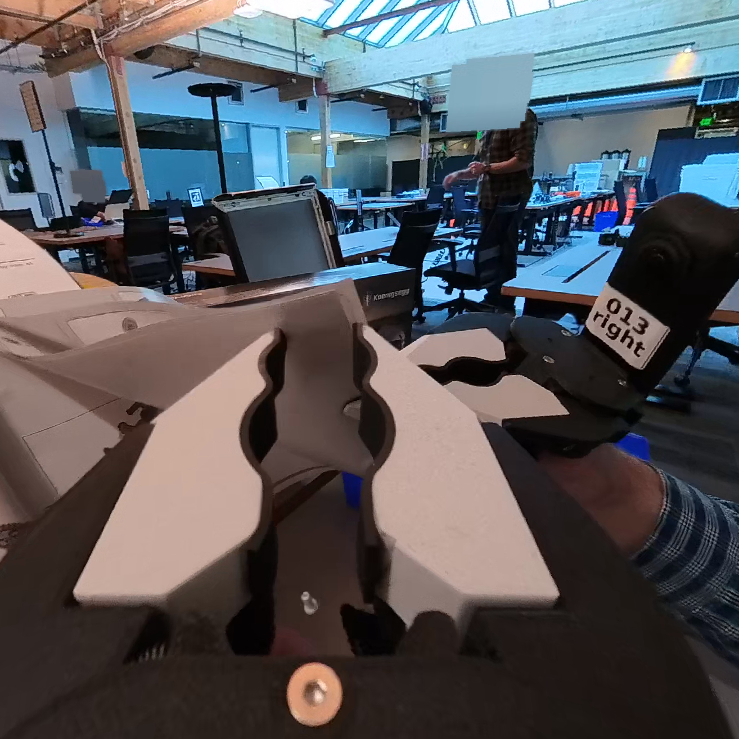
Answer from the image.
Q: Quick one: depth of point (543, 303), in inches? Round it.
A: 67 in.
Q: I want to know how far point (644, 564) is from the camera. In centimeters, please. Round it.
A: 30 cm.
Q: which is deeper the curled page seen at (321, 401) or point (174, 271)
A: Point (174, 271).
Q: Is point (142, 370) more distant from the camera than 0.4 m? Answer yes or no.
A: No.
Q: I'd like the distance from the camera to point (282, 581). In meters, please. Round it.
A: 0.45 m.
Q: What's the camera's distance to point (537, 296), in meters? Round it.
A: 1.60 m.
